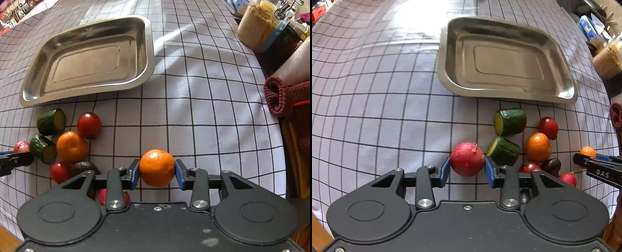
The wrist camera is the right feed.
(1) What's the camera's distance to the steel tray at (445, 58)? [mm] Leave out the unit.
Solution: 188
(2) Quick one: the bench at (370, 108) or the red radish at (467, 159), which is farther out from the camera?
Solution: bench
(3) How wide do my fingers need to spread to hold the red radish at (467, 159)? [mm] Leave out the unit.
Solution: 37
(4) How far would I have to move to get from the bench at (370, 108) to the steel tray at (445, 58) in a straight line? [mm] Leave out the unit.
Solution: 140
